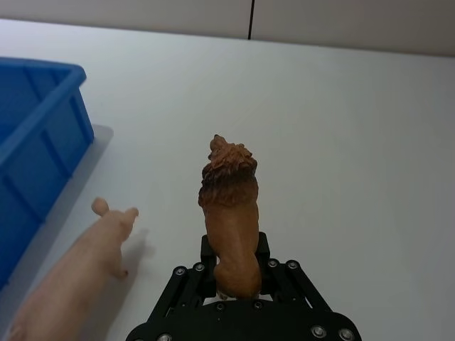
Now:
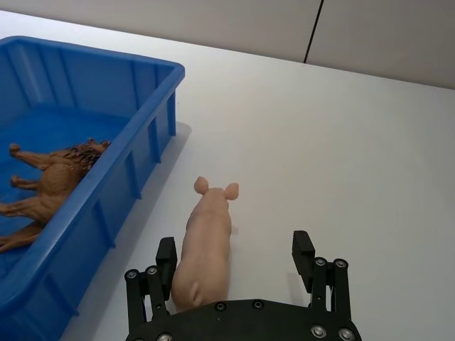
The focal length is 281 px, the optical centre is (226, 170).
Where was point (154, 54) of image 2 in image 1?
[81, 47]
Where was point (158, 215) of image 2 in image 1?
[65, 237]
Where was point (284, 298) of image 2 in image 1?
hidden
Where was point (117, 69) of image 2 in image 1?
[11, 76]
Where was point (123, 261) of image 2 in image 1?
[19, 297]
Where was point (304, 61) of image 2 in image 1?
[248, 37]
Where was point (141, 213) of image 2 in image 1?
[46, 237]
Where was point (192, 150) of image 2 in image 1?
[111, 156]
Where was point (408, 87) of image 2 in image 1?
[355, 55]
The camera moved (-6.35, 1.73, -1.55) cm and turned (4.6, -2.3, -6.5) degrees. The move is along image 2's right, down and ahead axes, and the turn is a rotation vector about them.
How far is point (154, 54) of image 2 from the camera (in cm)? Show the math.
Match in image 1: (81, 47)
Lens distortion: small
Corrected for the turn = (81, 47) rotated by (-4.6, 2.3, 6.5) degrees = (112, 61)
Parallax in x = 112 - 154 = -42 px
Pixels from centre = 112 - 226 = -114 px
Depth = (focal length * move right - pixels from centre * move ahead) / parallax = (281 * (-6.35) - (-114) * (-1.55)) / (-42) = (-1784.35 - 176.7) / (-42) = -1961.05 / (-42) = 46.7 cm
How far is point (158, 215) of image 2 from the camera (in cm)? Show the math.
Match in image 1: (65, 237)
Lens distortion: small
Corrected for the turn = (65, 237) rotated by (-4.6, 2.3, 6.5) degrees = (69, 241)
Parallax in x = 69 - 158 = -89 px
Pixels from centre = 69 - 226 = -157 px
Depth = (focal length * move right - pixels from centre * move ahead) / parallax = (281 * (-6.35) - (-157) * (-1.55)) / (-89) = (-1784.35 - 243.35) / (-89) = -2027.7 / (-89) = 22.8 cm
